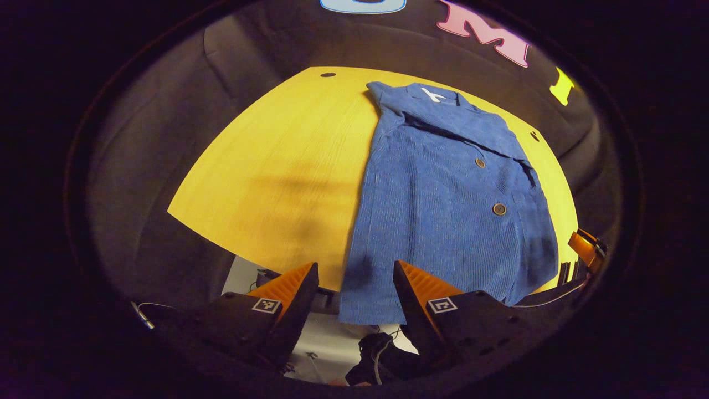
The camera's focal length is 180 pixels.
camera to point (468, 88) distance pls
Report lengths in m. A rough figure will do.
0.40 metres
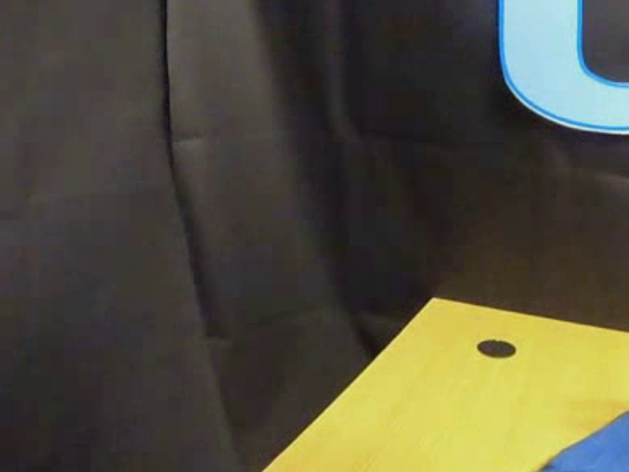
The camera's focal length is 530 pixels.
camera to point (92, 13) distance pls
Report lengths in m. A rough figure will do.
0.58 metres
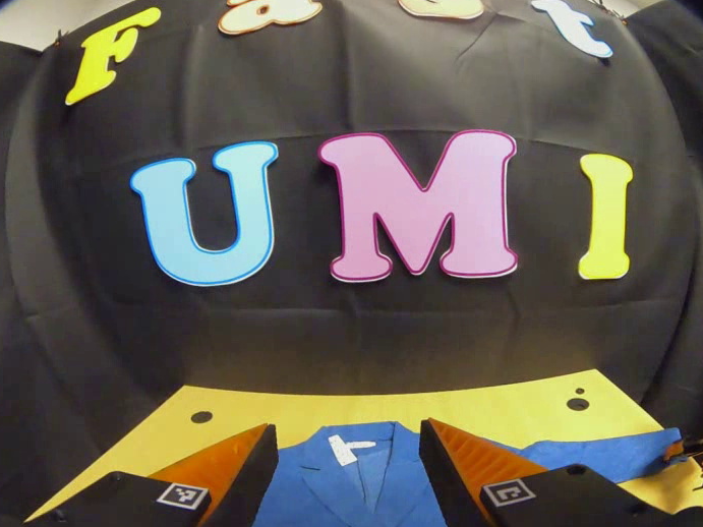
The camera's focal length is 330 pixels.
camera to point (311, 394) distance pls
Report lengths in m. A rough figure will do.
0.70 metres
